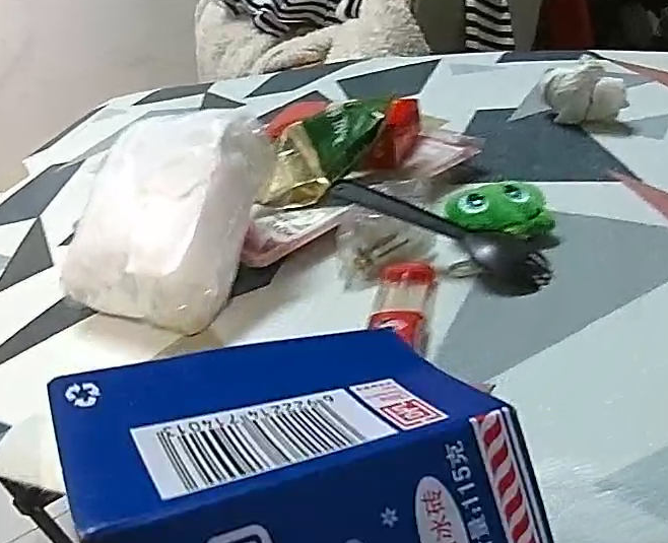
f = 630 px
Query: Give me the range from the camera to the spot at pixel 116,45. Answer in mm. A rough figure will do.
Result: 1191 mm.
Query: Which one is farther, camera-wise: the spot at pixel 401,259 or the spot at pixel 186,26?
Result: The spot at pixel 186,26.
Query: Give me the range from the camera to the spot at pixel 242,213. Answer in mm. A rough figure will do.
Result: 275 mm.
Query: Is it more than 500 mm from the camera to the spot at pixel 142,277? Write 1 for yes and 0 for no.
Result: 0
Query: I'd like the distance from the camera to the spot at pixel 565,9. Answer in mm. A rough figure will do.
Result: 953 mm.
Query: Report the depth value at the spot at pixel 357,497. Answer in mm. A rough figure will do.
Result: 85 mm.
